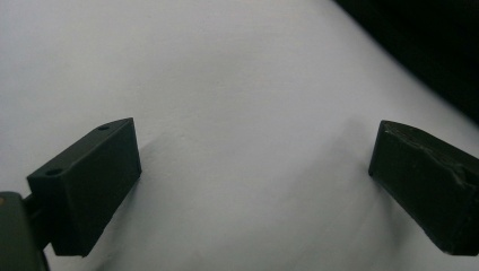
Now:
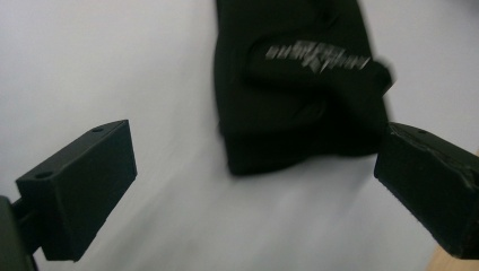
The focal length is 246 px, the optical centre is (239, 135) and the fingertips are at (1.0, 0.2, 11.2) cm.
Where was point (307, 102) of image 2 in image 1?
[403, 47]
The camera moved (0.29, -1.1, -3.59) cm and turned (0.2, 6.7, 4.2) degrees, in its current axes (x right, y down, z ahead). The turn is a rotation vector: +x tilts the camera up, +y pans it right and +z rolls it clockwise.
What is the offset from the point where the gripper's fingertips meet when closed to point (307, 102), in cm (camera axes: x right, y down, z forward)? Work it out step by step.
Same point in image 1: (403, 47)
Lens distortion: small
With the camera's turn undone = (403, 47) rotated by (-0.2, -6.7, -4.2) degrees = (358, 44)
Disparity in y = 44 - 102 = -58 px
Pixels from centre = 44 - 135 = -91 px
Depth = (focal length * move down - pixels from centre * move ahead) / disparity = (246 * (-1.1) - (-91) * (-3.59)) / (-58) = (-270.6 - 326.69) / (-58) = -597.29 / (-58) = 10.3 cm
Right of the camera = (x - centre x) * depth / focal length = (307 - 239) * 10.3 / 246 = 2.8 cm
Down from the camera = (y - centre y) * depth / focal length = (102 - 135) * 10.3 / 246 = -1.4 cm
From the fingertips = (right, down, depth) - fingertips = (2.8, -1.4, 10.3) - (1.0, 0.2, 11.2) = (1.8, -1.6, -0.9) cm
Between the fingers? maybe
